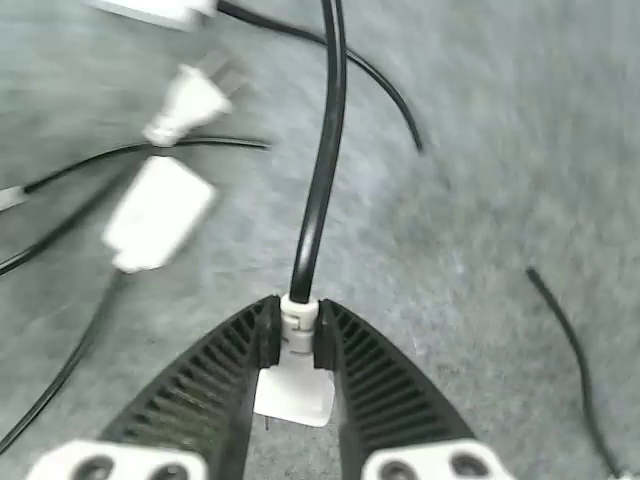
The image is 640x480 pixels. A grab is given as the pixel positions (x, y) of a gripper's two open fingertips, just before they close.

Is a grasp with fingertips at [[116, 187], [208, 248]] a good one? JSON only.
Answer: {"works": true}

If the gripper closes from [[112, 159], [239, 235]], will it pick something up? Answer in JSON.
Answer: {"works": true}

